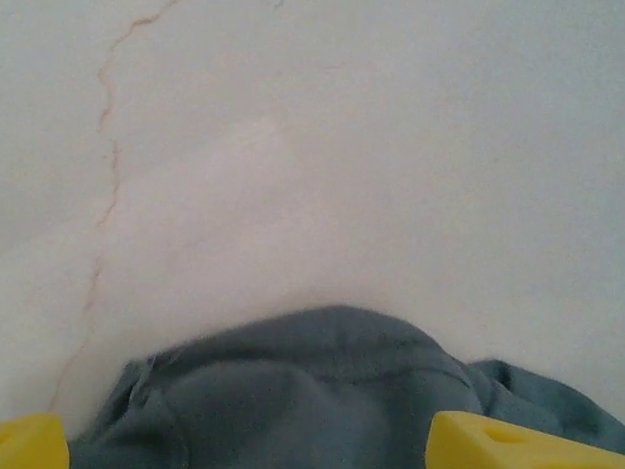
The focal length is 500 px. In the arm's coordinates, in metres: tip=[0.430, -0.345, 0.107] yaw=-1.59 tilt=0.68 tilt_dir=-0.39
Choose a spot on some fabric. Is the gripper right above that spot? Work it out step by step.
Fabric: at (268, 438)
Where the gripper would land: (190, 402)
Gap right in the picture ≈ 0.023 m
Gap up in the picture ≈ -0.012 m
Picture right, in the arm's axes = (cos(yaw), sin(yaw)) = (cos(-1.59), sin(-1.59)) = (-0.019, -1.000)
Picture up, in the arm's axes = (-sin(yaw), cos(yaw)) = (1.000, -0.019)
Move = gap right · picture right + gap up · picture up = 0.023 · (-0.019, -1.000) + (-0.012) · (1.000, -0.019) = (-0.012, -0.023) m
New position = tip + move = (0.430, -0.345) + (-0.012, -0.023) = (0.418, -0.368) m
Length of the move = √((-0.012)² + (-0.023)²) = 0.026 m
Lined up (within 0.02 m)? 0.026 ≥ 0.02, so no
